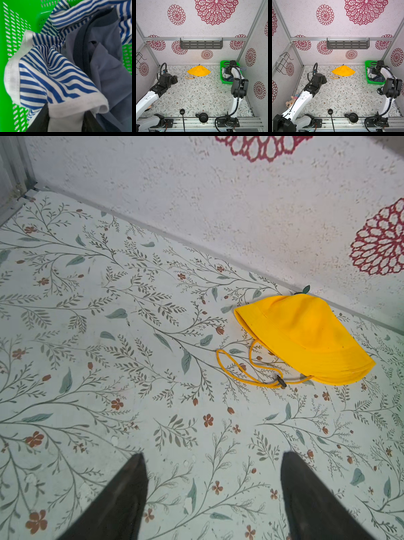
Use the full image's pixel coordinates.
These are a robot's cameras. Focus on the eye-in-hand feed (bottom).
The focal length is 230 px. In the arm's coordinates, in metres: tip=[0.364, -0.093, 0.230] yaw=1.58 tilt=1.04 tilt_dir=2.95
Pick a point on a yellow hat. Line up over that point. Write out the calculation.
Yellow hat: pixel (300, 335)
Spot straight below the gripper: (156, 478)
Offset right in the image: about 0.244 m
Offset up in the image: about 0.223 m
Image right, in the arm's axes = (cos(yaw), sin(yaw)) = (cos(1.58), sin(1.58)) = (-0.009, 1.000)
Image up, in the arm's axes = (-sin(yaw), cos(yaw)) = (-1.000, -0.009)
Move = offset right * image right + offset up * image up = 0.244 * (-0.009, 1.000) + 0.223 * (-1.000, -0.009) = (-0.225, 0.242) m
New position = tip + move = (0.364, -0.093) + (-0.225, 0.242) = (0.139, 0.149) m
Length of the move = sqrt((-0.225)^2 + 0.242^2) = 0.330 m
Already lined up (within 0.02 m)? 0.330 >= 0.02, so no
